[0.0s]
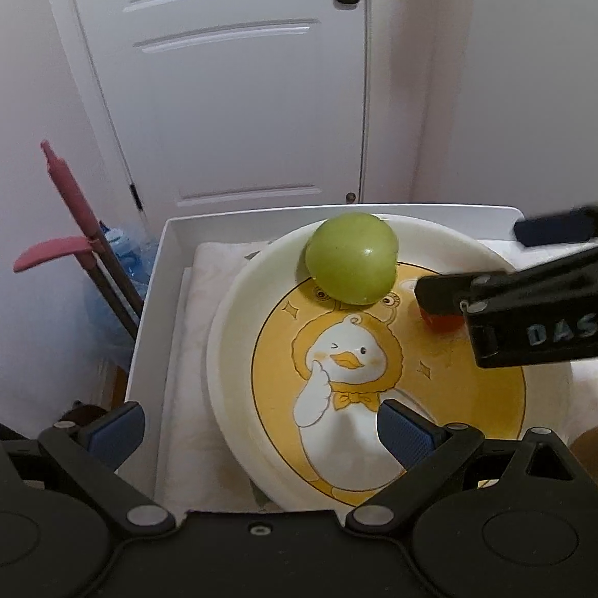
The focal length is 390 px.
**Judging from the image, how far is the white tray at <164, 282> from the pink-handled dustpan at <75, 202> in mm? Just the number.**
192

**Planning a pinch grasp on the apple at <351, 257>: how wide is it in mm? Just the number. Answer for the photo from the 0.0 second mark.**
54

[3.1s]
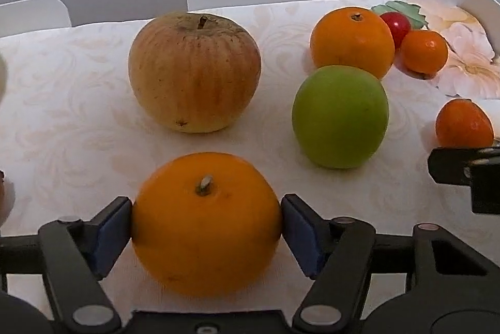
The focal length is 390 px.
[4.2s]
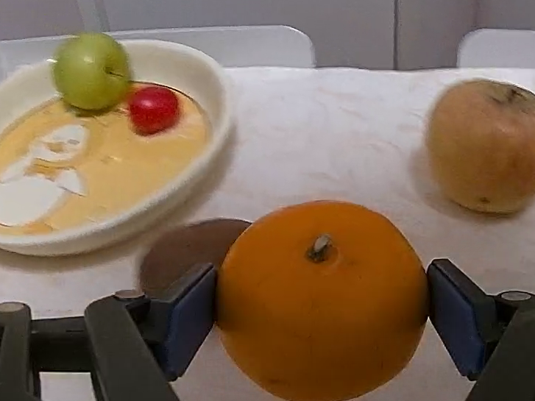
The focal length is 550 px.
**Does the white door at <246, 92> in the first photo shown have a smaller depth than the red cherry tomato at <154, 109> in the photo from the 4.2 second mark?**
no

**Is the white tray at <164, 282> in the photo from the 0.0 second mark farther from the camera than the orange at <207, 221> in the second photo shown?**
yes

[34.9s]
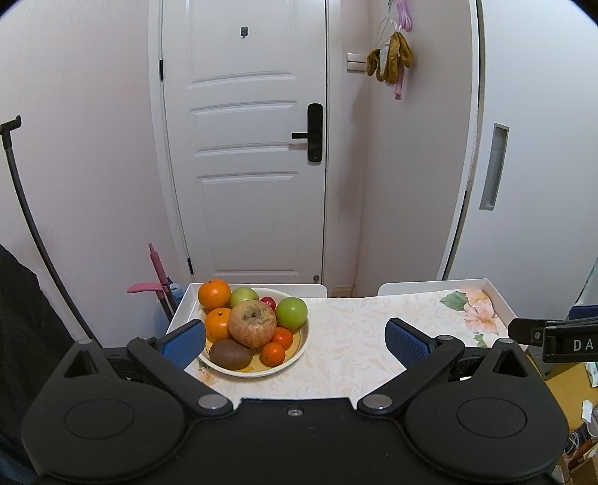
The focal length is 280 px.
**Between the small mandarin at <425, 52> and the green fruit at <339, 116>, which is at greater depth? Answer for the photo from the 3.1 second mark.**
small mandarin

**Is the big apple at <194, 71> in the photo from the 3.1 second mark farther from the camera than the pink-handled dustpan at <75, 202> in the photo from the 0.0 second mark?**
no

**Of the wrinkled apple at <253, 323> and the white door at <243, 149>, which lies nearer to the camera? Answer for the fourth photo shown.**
wrinkled apple

